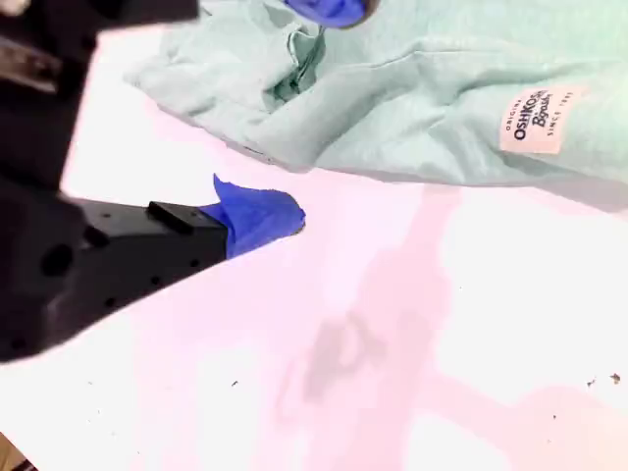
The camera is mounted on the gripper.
camera range to the spot at pixel <248, 429> (centimeters):
22.4
the spot at pixel <261, 265> to the spot at pixel <155, 388> straight line (centimeters):
11.9
the spot at pixel <359, 351> camera distance (centimeters):
19.3
camera-nearest of the spot at pixel <151, 353> and the spot at pixel <490, 336>:
spot at pixel <490, 336>
the spot at pixel <261, 265> camera range (centimeters):
23.2
